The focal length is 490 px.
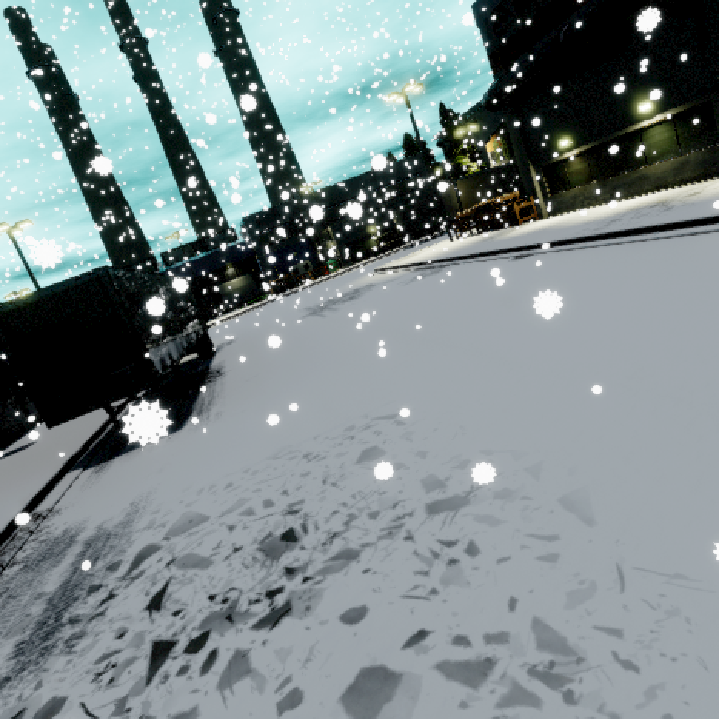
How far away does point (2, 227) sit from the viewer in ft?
83.0

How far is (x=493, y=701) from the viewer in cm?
268

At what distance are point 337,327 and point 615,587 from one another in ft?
49.1

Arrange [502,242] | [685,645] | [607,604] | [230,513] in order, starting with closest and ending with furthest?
[685,645] → [607,604] → [230,513] → [502,242]

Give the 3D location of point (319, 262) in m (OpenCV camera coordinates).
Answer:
(-5.19, -12.31, 62.50)

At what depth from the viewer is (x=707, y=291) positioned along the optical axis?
7549 millimetres

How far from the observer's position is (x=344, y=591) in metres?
3.93

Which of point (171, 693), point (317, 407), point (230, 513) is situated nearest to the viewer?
point (171, 693)

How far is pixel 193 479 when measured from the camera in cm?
780

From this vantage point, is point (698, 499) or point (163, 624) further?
point (163, 624)

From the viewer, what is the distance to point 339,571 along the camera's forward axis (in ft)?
13.8

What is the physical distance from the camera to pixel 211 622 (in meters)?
4.14

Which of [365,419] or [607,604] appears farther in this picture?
[365,419]

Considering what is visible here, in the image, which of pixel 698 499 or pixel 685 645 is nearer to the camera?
pixel 685 645

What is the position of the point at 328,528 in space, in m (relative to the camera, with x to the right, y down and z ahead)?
(-0.32, 1.69, 4.90)

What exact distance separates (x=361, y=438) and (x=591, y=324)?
4.19m

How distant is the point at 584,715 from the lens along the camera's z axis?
2.46 metres

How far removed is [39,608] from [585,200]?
24988 millimetres

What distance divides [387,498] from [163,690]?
8.23 ft

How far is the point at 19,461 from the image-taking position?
1378 cm

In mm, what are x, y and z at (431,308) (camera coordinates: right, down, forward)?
(2076, -1472, 14416)

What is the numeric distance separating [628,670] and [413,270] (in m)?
25.9

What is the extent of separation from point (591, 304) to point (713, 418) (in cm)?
501
